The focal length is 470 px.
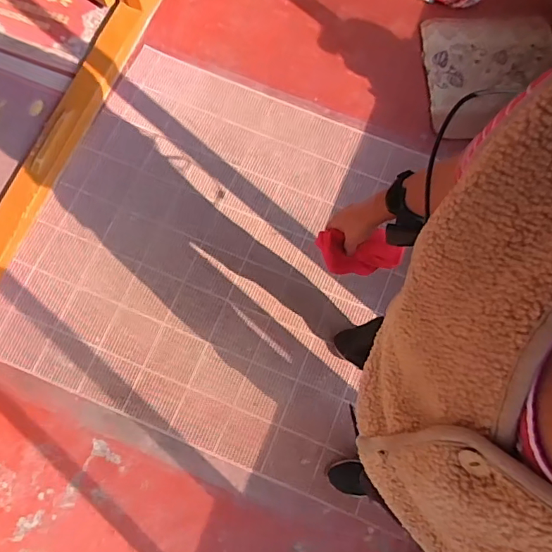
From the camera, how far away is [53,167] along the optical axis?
1.663 meters

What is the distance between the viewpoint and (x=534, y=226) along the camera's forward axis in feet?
0.796

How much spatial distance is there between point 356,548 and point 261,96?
1.583m

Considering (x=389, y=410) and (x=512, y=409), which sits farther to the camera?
(x=389, y=410)

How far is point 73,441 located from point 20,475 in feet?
0.606

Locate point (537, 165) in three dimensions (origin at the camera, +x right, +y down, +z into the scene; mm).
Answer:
(135, -57, 243)

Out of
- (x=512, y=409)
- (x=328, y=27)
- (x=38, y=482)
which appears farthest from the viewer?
(x=328, y=27)

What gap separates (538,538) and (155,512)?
143.6 centimetres

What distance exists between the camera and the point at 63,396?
58.90 inches

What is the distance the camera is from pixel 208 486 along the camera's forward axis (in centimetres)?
145.0

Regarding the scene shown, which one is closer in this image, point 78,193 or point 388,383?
point 388,383

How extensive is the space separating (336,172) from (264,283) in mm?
489

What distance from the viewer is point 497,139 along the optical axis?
258 mm

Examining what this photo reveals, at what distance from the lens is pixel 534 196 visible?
0.799 ft

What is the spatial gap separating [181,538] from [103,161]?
127.9 cm

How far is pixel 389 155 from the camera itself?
1.720 m

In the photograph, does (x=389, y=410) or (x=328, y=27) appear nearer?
(x=389, y=410)

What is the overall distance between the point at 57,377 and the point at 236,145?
39.28 inches

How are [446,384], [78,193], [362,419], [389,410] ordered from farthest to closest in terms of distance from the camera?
[78,193], [362,419], [389,410], [446,384]

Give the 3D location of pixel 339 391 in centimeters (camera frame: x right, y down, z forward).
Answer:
(20.5, 37.4, 153.1)

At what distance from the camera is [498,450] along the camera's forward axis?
24.5 centimetres

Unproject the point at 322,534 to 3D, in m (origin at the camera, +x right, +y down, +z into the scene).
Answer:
(0.141, 0.788, 1.439)

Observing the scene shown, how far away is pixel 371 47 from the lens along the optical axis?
1.851 m
